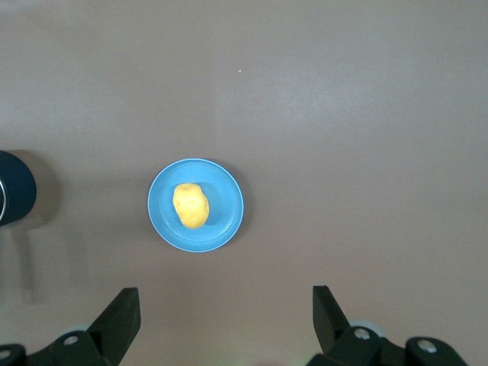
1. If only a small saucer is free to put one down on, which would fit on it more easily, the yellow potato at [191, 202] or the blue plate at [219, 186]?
the yellow potato
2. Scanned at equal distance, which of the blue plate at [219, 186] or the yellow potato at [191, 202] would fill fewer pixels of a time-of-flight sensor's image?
the yellow potato
